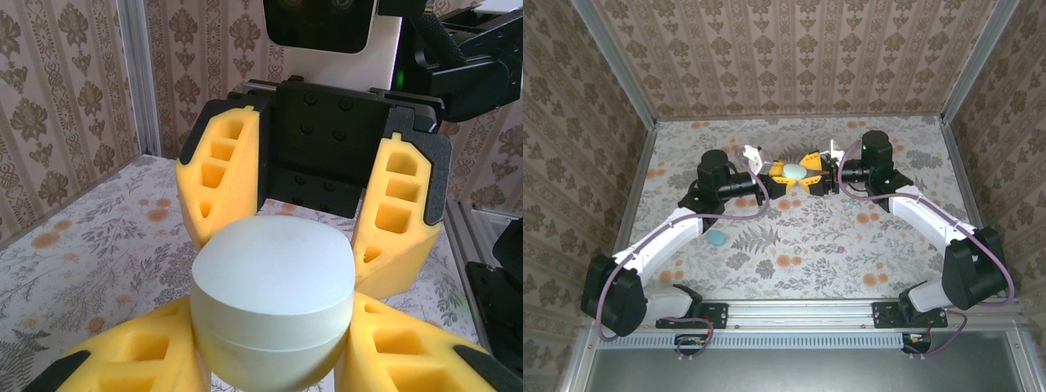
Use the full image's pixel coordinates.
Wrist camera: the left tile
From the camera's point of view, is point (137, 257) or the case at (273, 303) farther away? Point (137, 257), by depth.
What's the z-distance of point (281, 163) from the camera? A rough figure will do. About 17cm.
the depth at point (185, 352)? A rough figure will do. Point (185, 352) sits about 7cm away.
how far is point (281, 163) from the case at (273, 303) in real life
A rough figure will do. It's about 11cm.
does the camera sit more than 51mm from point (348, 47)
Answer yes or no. yes
